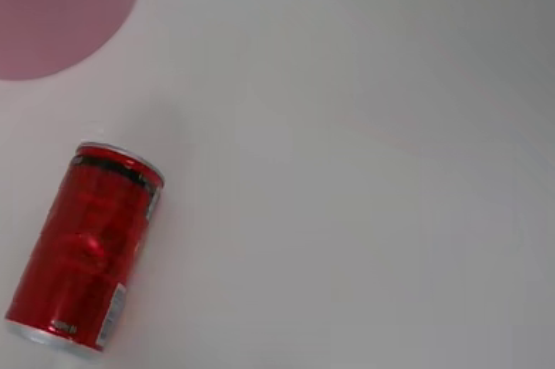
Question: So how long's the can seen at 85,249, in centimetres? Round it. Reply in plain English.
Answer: At full length, the can seen at 85,249 measures close to 10 cm.

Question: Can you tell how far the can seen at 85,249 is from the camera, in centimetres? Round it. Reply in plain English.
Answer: From the lens, the can seen at 85,249 is about 28 cm away.

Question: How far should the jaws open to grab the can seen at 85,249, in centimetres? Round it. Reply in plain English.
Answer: From the image, the width of the can seen at 85,249 is estimated at 5 cm.

